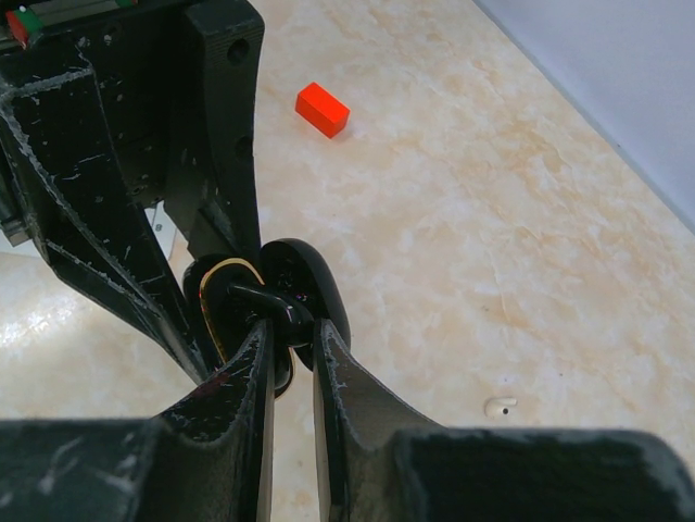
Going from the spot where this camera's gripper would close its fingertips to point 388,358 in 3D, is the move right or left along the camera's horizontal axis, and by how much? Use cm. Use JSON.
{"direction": "right", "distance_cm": 5.0}

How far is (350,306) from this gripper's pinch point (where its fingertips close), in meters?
0.271

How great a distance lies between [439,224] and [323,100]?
0.168m

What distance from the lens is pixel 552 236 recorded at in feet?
1.619

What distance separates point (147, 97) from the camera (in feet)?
0.457

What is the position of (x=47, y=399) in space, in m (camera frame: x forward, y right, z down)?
(0.335, -0.228, 0.105)

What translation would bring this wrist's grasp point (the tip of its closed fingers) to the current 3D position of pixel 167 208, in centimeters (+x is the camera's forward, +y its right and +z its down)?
(4.4, -5.9, -4.4)

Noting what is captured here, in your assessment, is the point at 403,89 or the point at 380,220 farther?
the point at 403,89

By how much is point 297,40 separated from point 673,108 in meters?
0.411

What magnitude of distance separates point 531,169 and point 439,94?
0.429ft

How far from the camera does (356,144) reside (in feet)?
1.597

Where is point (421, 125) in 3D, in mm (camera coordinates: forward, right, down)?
(514, 79, -145)

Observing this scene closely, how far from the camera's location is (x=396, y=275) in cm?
43.9

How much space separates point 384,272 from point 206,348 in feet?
0.957

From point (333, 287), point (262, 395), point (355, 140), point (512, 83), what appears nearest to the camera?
point (262, 395)

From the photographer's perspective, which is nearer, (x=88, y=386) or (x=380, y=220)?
(x=88, y=386)

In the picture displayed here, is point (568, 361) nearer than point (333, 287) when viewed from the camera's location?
No

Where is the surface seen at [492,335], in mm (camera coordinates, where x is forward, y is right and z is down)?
(437, 131, 68)

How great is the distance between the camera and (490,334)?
1.431 feet

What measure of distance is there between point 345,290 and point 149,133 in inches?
11.21

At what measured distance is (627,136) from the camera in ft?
1.881

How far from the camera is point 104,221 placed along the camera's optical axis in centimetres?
12.7

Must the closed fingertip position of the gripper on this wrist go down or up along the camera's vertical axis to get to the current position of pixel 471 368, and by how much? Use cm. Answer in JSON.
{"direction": "down", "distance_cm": 7.2}

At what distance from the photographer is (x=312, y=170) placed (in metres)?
0.463

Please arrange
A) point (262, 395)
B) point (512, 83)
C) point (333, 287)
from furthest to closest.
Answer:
point (512, 83), point (333, 287), point (262, 395)

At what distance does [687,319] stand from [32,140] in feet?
1.874

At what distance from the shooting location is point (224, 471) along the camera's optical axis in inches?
1.80
